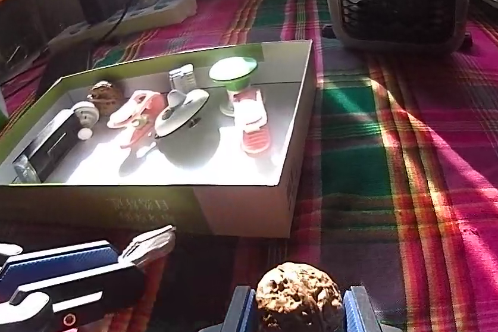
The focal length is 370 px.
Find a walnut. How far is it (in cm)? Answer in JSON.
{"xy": [297, 298], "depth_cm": 11.1}
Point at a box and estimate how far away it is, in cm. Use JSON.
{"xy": [210, 188], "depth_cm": 15.2}
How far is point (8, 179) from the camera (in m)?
0.230
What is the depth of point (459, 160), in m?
0.195
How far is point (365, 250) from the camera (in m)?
0.164
